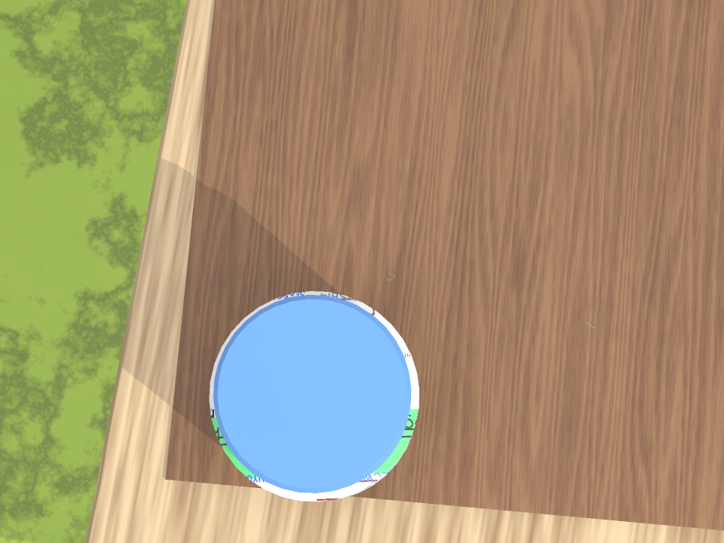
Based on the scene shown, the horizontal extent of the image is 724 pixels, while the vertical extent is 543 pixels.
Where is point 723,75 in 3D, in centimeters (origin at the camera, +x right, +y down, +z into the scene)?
(17.0, -9.2, 84.0)

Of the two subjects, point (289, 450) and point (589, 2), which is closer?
point (289, 450)

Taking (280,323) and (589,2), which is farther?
(589,2)

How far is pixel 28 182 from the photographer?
1472 mm

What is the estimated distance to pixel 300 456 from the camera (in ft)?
2.38

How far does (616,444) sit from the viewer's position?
32.28 inches

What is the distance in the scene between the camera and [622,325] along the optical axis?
0.83 m

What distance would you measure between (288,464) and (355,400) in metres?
0.04

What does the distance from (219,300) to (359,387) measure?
0.13 meters

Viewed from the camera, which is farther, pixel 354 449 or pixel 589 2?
pixel 589 2

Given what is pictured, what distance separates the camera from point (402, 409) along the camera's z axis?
728 millimetres

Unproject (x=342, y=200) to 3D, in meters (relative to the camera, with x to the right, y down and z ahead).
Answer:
(-0.009, -0.033, 0.836)

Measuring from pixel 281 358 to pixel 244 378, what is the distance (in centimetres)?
1.7

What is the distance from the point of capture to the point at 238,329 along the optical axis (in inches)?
28.91

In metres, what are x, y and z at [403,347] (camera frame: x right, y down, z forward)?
(0.018, 0.032, 0.749)

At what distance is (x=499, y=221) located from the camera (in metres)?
0.83

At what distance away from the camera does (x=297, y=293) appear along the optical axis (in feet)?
2.47

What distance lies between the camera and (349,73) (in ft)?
2.77

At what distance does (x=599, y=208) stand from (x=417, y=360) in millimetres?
110

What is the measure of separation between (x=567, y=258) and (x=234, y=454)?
7.74 inches

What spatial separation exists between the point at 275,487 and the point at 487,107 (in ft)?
0.71
